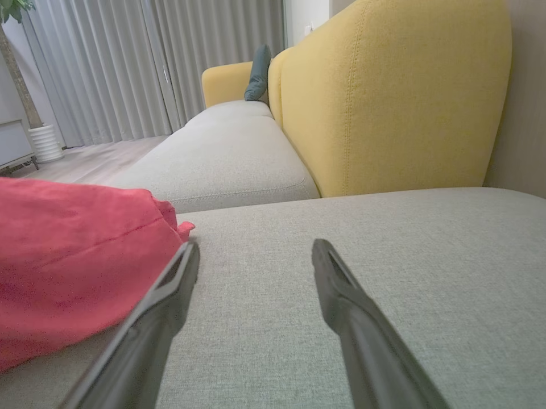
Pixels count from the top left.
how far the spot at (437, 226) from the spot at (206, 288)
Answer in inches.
10.5 in

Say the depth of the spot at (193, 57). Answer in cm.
342.2 cm

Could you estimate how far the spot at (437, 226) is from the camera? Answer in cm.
33.1 cm

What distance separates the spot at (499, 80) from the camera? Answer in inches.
19.9 in

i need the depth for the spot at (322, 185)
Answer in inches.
26.3 in

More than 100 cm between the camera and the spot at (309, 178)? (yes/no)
no

